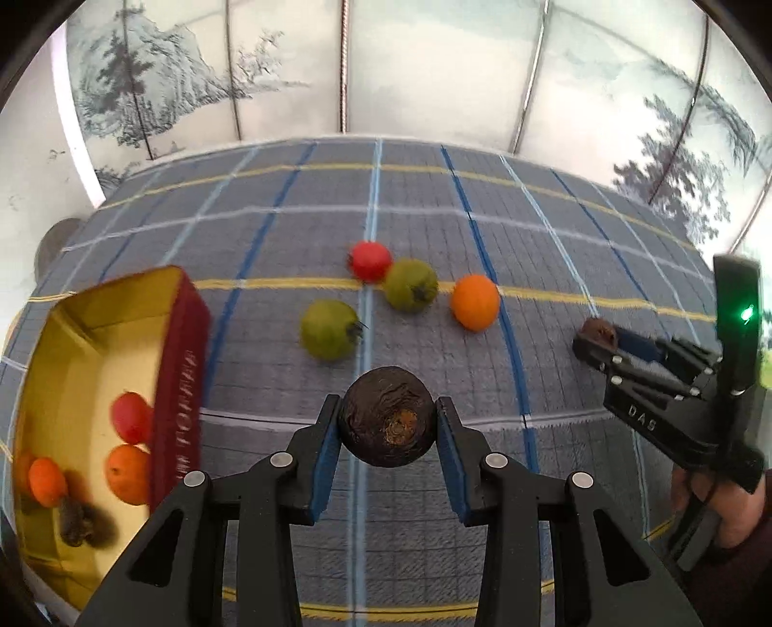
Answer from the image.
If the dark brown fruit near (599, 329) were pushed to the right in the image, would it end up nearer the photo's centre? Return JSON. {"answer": "no"}
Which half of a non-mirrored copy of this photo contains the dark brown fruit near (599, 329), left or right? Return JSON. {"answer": "right"}
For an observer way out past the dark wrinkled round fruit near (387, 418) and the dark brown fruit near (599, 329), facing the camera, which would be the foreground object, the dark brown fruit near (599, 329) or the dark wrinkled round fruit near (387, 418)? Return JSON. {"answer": "the dark brown fruit"}
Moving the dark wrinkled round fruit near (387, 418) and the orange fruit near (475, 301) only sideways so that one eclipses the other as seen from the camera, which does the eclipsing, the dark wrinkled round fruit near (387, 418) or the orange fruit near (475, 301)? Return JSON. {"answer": "the dark wrinkled round fruit"}
